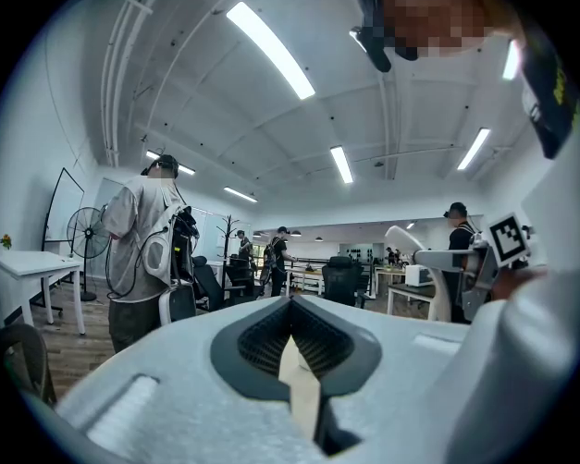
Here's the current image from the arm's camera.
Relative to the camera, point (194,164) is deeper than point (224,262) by 1.35 metres.
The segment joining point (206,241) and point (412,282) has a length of 5.22 metres.
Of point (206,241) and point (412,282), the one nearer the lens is point (412,282).
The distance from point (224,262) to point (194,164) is 3.37 metres.
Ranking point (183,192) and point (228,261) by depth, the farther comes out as point (183,192).
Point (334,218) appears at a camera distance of 4.22 metres.
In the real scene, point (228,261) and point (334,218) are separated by 3.27 metres, point to point.
